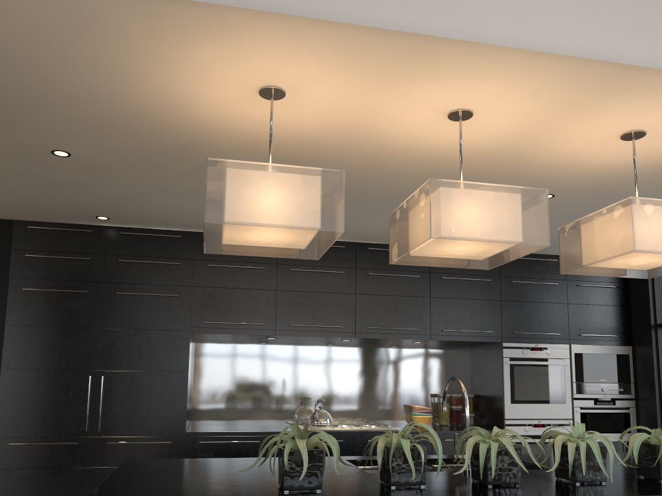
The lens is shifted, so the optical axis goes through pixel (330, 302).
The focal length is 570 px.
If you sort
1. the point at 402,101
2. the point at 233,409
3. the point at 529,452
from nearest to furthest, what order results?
the point at 529,452, the point at 402,101, the point at 233,409

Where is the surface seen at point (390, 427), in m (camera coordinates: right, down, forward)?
(0.55, 1.14, 5.20)

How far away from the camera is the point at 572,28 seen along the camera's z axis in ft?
7.41

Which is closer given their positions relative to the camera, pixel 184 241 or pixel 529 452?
pixel 529 452

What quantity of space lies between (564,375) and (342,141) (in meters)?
3.62

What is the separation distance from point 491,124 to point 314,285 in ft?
8.33

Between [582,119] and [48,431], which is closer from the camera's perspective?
[582,119]

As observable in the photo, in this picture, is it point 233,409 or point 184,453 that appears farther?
point 233,409

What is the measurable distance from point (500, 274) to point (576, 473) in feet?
11.3

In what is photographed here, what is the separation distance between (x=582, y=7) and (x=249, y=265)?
3.31 m

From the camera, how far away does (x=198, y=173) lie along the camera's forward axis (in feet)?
11.7

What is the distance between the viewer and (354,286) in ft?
16.9

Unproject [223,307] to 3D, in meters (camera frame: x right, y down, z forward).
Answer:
(-0.92, 0.04, 4.89)

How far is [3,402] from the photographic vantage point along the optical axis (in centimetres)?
444

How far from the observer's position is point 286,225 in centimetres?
220

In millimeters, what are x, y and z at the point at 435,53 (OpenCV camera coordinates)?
(409, -975, 2235)

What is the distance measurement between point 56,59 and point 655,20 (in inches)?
96.5

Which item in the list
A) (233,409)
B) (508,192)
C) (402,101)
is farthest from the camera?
(233,409)

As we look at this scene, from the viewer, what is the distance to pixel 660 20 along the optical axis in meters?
2.36

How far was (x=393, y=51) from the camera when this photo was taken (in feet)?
7.29

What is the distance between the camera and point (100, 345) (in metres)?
4.64

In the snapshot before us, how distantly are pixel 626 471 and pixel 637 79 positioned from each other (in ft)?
5.65

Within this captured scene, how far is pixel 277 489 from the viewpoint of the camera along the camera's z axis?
2.07m
